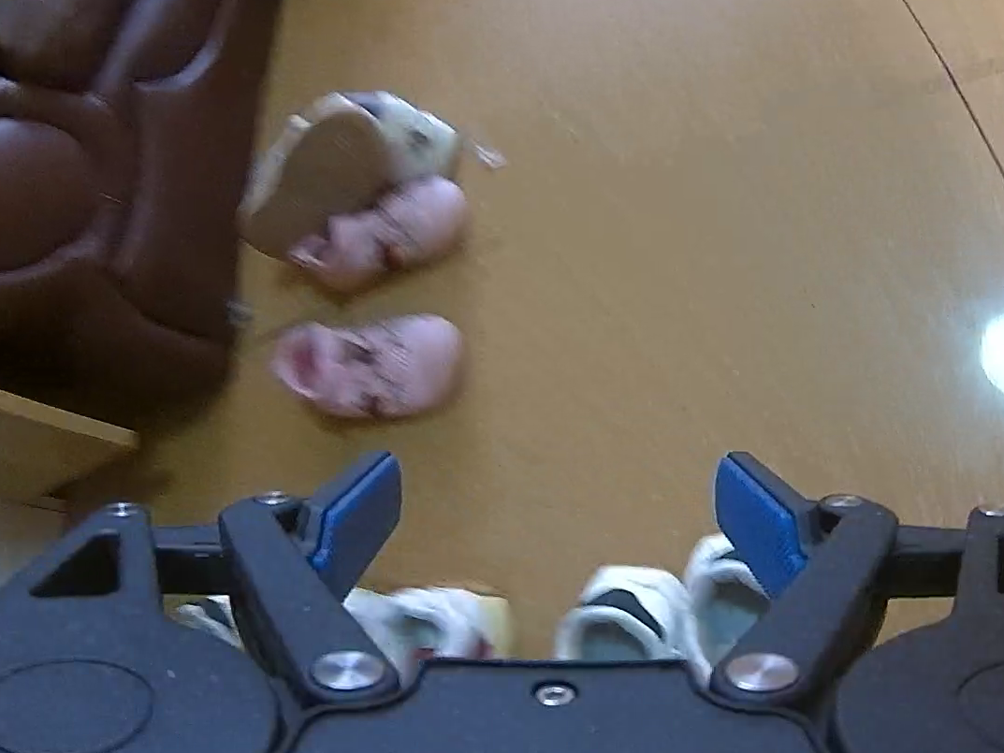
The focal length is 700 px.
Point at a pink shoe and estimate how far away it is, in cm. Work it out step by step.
Position in the image: (400, 366)
Opposite edges: (365, 326), (372, 417)
Apparent size = √((372 - 365)² + (417 - 326)²) = 91 px
Actual size ≈ 6.4 cm
Distance from the camera = focal length · actual size / apparent size = 700 · 6.4 / 91 = 49.2 cm
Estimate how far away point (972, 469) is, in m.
0.33
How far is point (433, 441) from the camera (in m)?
0.48
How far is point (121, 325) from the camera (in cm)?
49.0
